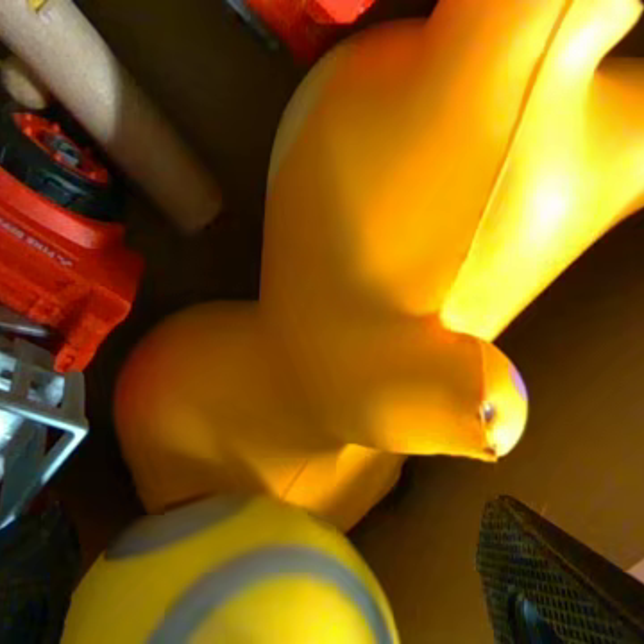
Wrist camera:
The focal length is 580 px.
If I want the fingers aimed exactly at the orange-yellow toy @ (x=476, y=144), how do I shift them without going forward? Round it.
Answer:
right 0.03m, then up 0.06m
